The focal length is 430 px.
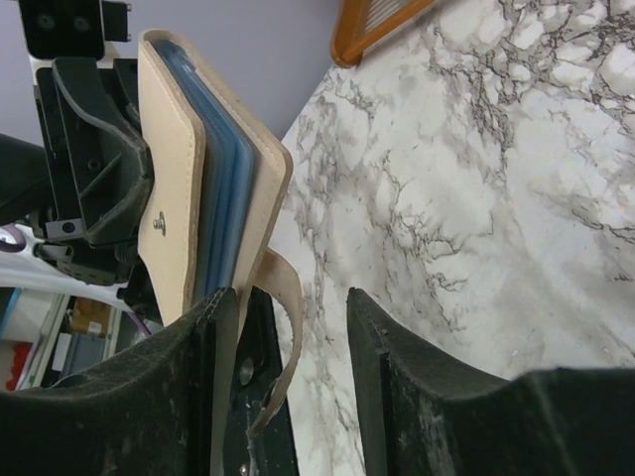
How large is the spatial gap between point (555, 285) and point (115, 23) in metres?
0.30

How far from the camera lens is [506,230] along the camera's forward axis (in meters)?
0.28

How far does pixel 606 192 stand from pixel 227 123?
0.679ft

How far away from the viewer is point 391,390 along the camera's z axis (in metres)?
0.07

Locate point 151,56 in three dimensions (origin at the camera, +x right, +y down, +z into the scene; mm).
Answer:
(-61, -67, 156)

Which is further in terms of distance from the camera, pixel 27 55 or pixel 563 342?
pixel 27 55

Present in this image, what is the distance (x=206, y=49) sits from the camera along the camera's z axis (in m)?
0.60

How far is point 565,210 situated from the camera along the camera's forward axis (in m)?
0.25

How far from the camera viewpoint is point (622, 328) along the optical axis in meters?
0.21

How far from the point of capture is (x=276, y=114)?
687mm

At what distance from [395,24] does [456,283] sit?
0.29 m

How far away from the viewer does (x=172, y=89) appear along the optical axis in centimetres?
14.4

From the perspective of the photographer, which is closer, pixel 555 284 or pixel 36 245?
pixel 555 284

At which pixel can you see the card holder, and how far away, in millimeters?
[171, 178], 154 millimeters

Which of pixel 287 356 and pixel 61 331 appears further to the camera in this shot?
pixel 61 331

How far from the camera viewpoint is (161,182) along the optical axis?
16.3cm

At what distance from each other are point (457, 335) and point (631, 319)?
0.10 metres

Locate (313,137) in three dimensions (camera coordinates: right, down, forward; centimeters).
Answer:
(-0.6, -13.2, 56.7)
